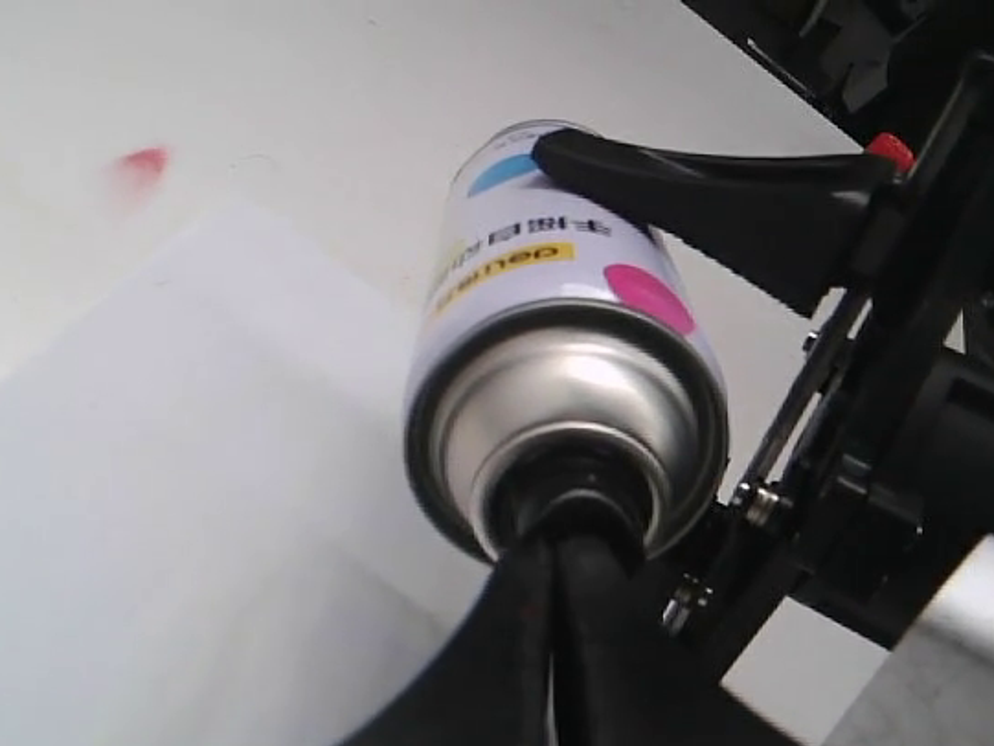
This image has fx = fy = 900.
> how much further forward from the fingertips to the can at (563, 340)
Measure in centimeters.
3.7 cm
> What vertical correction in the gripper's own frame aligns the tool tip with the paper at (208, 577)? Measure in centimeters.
Down: 6.4 cm
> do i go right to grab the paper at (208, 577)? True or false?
False
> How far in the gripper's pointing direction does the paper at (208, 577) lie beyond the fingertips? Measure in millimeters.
119 mm
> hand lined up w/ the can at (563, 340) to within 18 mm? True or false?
False
